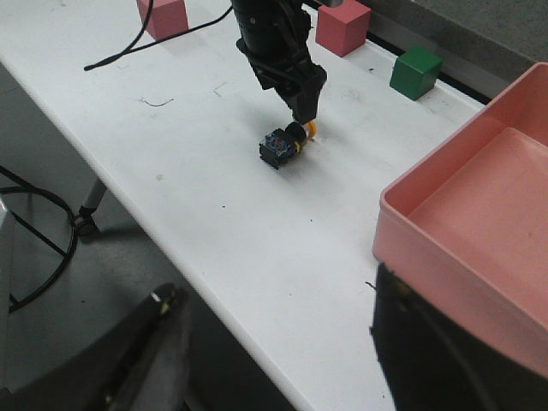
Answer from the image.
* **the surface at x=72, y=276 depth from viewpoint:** 126.0 cm.
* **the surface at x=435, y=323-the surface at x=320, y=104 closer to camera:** The surface at x=435, y=323.
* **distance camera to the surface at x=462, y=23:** 57.9 cm.
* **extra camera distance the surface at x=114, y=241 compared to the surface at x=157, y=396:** 124.2 cm.
